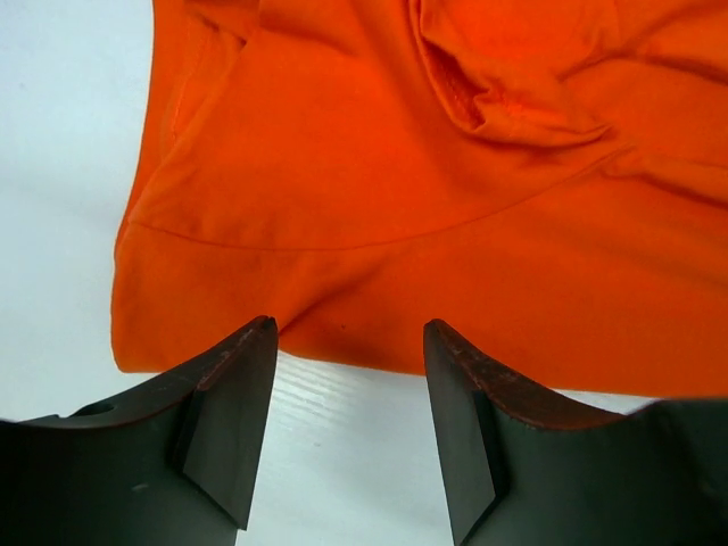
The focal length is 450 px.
Q1. Where along the depth axis is the spot at pixel 64,320, counting from the camera?
a. 22.5 centimetres b. 46.5 centimetres
A1. a

Q2. Is it the case that the spot at pixel 704,58 is closer to the camera than the spot at pixel 75,345?
a. Yes b. No
A2. a

Q3. Compute the depth of the spot at pixel 543,162 in camera coordinates.
a. 17.7 centimetres b. 40.9 centimetres c. 62.3 centimetres d. 26.9 centimetres
A3. a

Q4. Estimate the camera's range to the spot at pixel 183,143.
a. 19.6 centimetres b. 42.9 centimetres
A4. a

